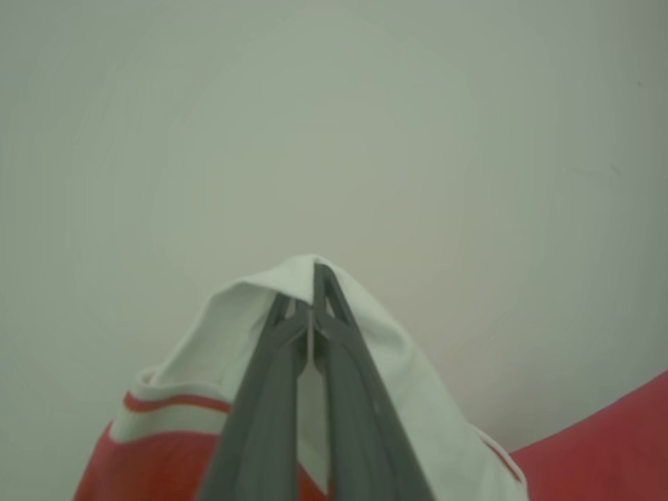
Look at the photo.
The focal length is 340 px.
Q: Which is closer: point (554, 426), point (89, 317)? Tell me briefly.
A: Point (89, 317) sits closer.
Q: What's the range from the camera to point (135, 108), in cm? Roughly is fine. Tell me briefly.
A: Its depth is about 21 cm.
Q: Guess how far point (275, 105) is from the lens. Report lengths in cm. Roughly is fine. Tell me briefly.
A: 27 cm, roughly.
